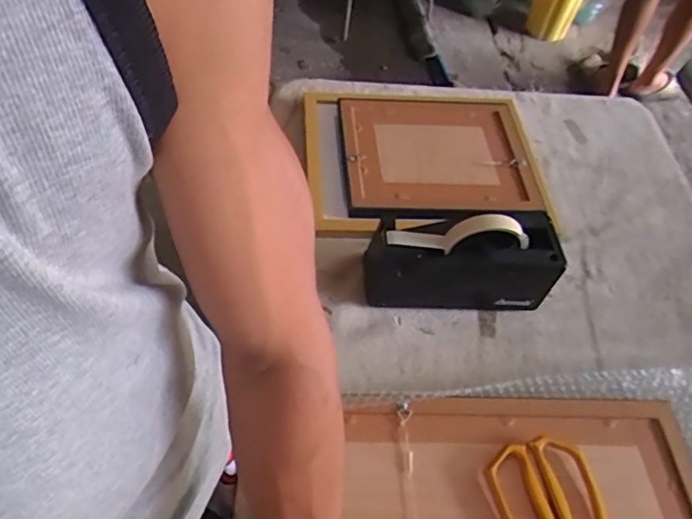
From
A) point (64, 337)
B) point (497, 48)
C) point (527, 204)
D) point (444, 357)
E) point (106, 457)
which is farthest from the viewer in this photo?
point (497, 48)

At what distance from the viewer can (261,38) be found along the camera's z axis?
20.7cm

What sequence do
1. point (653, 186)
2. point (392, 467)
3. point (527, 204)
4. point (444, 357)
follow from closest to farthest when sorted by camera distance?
point (392, 467), point (444, 357), point (527, 204), point (653, 186)

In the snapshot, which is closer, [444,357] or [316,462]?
[316,462]

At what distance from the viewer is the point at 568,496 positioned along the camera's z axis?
1.720ft

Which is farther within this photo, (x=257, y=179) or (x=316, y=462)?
(x=316, y=462)

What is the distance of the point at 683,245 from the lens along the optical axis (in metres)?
0.766

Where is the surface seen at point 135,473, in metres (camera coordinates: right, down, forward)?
(-0.123, 0.125, 0.313)

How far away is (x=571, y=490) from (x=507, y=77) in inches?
80.93

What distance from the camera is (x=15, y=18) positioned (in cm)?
13.7

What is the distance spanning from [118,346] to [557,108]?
0.860 m

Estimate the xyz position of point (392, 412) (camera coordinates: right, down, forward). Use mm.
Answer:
(46, 154, 558)

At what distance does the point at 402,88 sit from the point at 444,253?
0.402 metres

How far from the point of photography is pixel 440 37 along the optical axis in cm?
254.4

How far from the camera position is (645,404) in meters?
0.598

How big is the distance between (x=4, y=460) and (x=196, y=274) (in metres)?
0.110

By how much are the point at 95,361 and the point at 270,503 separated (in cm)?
16.8

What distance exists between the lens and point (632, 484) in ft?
1.775

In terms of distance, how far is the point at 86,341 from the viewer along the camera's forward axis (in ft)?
0.695

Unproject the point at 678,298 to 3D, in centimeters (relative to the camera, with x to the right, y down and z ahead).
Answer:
(40.5, 4.8, 70.3)

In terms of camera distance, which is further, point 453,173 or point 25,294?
point 453,173

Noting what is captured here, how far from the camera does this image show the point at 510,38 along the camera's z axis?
7.722ft

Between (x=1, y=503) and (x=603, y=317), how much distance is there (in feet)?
2.130
